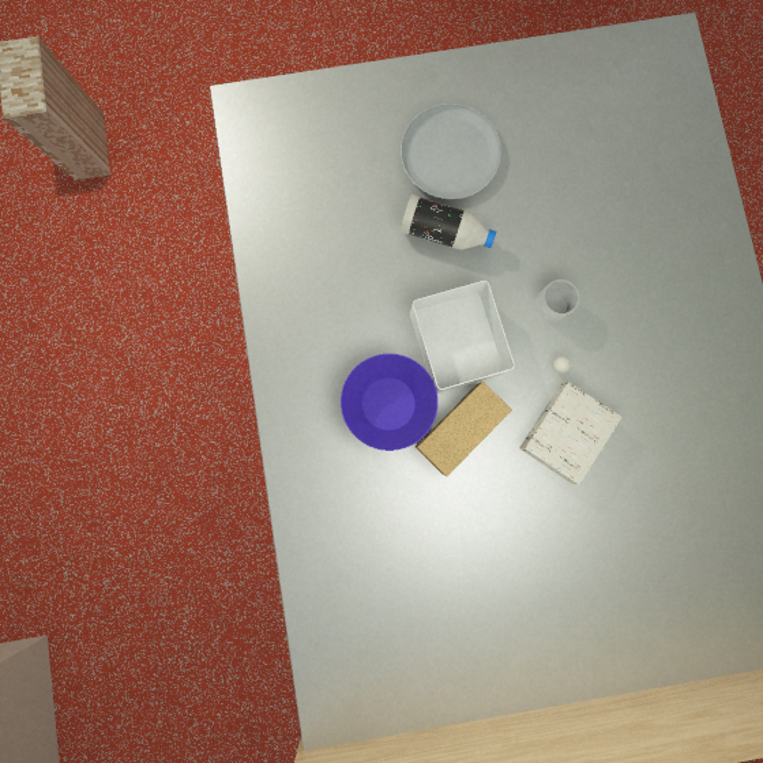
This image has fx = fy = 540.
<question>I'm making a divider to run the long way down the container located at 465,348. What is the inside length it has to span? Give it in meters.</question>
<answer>0.151 metres</answer>
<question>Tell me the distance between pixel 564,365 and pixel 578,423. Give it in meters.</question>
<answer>0.099 metres</answer>
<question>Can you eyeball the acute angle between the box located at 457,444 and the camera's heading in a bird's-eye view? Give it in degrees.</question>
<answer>43 degrees</answer>
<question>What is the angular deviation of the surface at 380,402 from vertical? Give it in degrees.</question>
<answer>90 degrees</answer>
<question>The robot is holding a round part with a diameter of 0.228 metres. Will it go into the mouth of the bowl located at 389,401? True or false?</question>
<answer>false</answer>
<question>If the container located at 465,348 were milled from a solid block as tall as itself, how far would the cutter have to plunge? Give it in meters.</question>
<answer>0.072 metres</answer>
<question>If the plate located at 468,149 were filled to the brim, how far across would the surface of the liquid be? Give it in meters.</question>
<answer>0.177 metres</answer>
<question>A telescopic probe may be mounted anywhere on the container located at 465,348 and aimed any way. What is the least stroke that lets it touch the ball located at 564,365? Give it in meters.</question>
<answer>0.082 metres</answer>
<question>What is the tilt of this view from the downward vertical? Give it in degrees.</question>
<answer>6 degrees</answer>
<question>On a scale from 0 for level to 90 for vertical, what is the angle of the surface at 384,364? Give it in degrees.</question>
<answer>60 degrees</answer>
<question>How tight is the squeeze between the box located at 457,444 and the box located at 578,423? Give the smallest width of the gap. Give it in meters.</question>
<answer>0.056 metres</answer>
